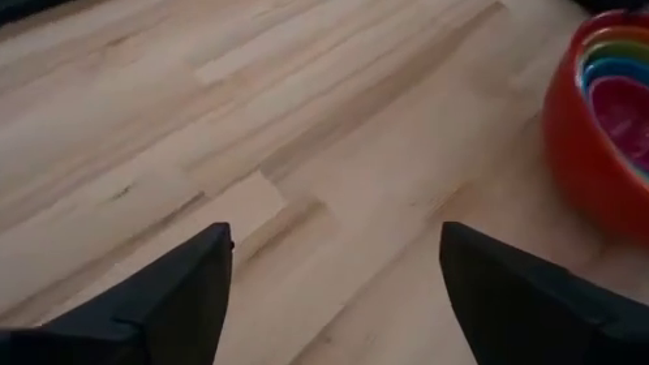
Does the spot at pixel (176,344) or the spot at pixel (389,275) sit farther from the camera?
the spot at pixel (389,275)
the depth at the spot at pixel (124,277)? A rough figure will do.
31 cm
distance the spot at pixel (478,223) and the spot at pixel (48,48)
A rough figure will do.
44 cm
What's the range from the camera to the spot at pixel (478,223)? A rough figure will do.
41 cm
Which sits further from the lens, the spot at pixel (471,16) or the spot at pixel (48,48)?
the spot at pixel (471,16)
i need the depth for the spot at pixel (249,116)
A rough figure will do.
40 cm
distance from the spot at pixel (471,16) to the spot at pixel (124,277)? A rough figure will do.
50 cm
